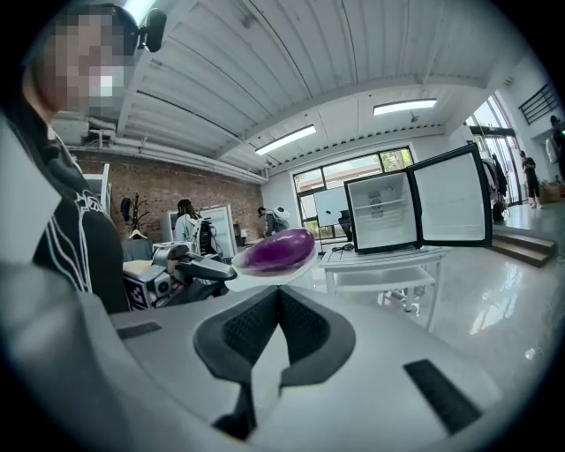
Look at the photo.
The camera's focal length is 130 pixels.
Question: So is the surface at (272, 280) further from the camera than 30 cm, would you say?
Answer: no

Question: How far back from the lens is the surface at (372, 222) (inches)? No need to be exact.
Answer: That's 36 in.

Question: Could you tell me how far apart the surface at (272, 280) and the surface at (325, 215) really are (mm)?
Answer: About 3310 mm, straight-line.

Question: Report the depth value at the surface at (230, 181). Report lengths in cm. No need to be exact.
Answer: Looks like 333 cm.

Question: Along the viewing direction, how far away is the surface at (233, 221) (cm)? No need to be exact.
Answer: I'd estimate 323 cm.

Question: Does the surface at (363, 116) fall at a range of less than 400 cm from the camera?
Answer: yes

